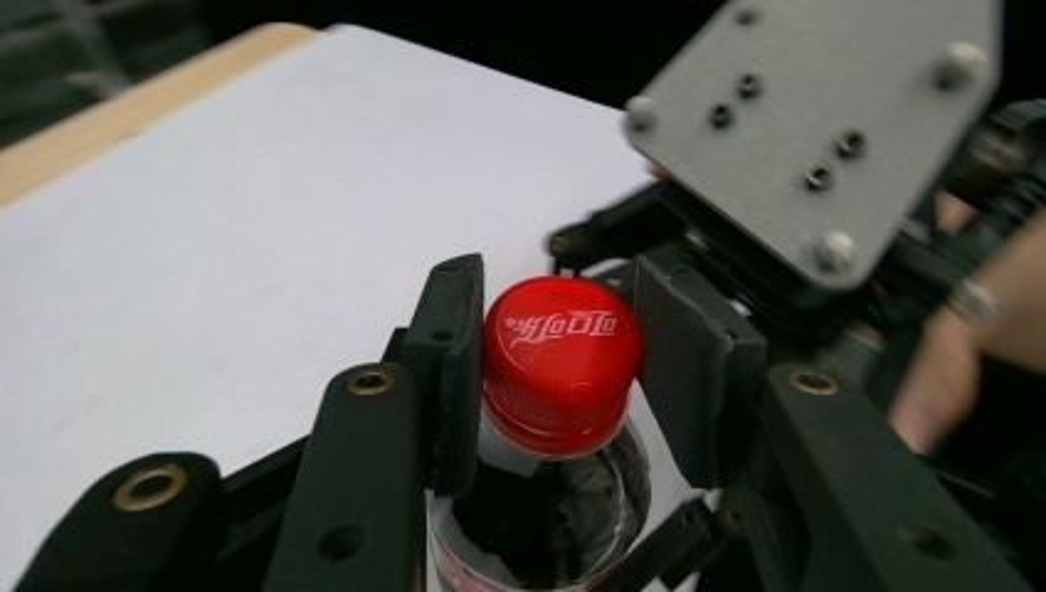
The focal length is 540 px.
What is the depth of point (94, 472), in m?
0.26
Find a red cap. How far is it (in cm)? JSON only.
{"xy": [561, 329], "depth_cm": 9.9}
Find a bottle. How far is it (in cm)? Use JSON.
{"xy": [539, 531], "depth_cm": 11.1}
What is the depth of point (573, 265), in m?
0.18
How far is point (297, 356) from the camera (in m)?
0.31
